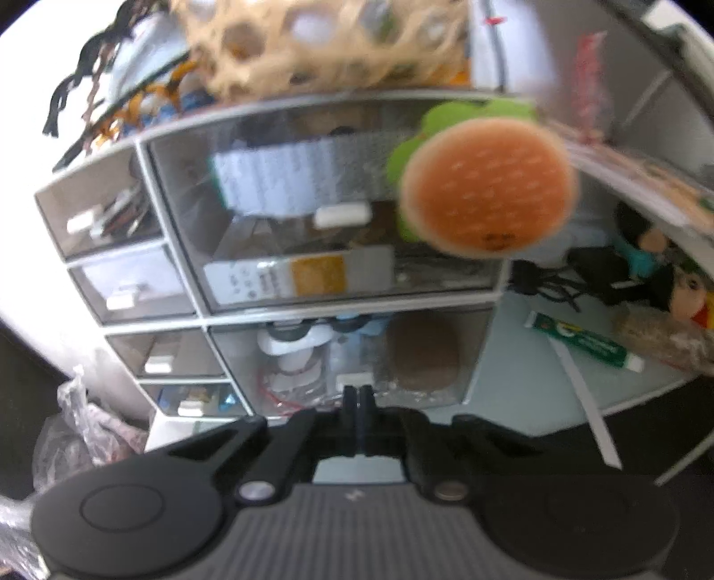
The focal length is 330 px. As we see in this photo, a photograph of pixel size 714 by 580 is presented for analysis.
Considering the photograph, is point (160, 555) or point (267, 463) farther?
point (267, 463)

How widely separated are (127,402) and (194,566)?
470 mm

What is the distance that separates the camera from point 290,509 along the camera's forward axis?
5.5 cm

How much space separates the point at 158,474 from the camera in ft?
0.192

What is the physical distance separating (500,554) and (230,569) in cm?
4.6

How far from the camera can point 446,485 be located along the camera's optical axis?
2.43 inches

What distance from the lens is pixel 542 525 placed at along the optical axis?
0.147 feet

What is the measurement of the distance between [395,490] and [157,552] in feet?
0.162

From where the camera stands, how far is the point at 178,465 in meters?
0.064

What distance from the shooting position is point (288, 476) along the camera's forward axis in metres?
0.070

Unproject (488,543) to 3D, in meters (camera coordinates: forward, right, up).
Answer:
(0.045, 0.024, -0.041)

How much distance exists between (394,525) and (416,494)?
11 mm

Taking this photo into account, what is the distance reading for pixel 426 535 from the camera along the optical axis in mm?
48

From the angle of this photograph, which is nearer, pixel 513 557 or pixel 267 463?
pixel 513 557

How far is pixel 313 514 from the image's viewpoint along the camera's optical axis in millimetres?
54

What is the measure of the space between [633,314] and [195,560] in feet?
1.016

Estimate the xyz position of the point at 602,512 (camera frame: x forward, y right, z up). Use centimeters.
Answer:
(4.2, 4.9, -4.0)

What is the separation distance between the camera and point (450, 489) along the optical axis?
6.0 cm

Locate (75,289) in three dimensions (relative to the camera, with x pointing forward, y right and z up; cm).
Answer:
(25.4, -29.6, 2.6)

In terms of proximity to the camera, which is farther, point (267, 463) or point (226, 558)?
point (267, 463)
